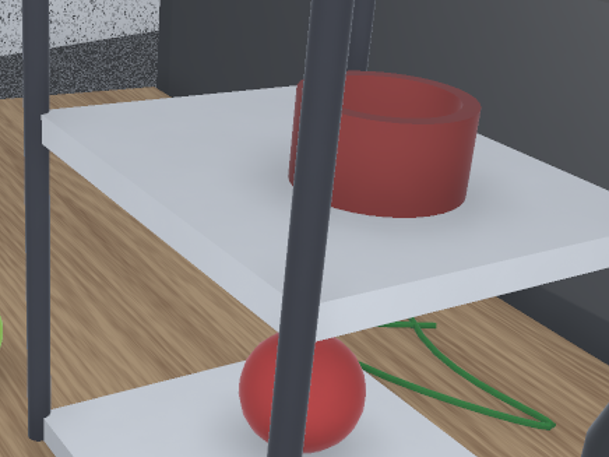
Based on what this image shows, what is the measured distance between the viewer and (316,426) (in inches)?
26.06

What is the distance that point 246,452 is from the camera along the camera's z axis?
0.694 m

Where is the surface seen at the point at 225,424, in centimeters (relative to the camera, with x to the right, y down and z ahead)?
(-5.4, 13.3, 72.1)

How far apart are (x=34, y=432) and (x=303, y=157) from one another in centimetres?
39.6

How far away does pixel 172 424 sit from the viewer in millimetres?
715

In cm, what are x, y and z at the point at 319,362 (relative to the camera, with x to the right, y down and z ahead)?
(0.9, 8.4, 66.7)

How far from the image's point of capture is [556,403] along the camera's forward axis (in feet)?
2.708

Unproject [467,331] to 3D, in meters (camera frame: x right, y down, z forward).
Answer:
(0.139, 0.089, 0.921)

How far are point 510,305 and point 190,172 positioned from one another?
509 mm

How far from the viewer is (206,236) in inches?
19.04

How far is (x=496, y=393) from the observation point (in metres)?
0.821

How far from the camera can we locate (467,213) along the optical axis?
542 mm

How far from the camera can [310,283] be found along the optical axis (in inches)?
16.37

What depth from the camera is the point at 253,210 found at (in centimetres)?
51.9
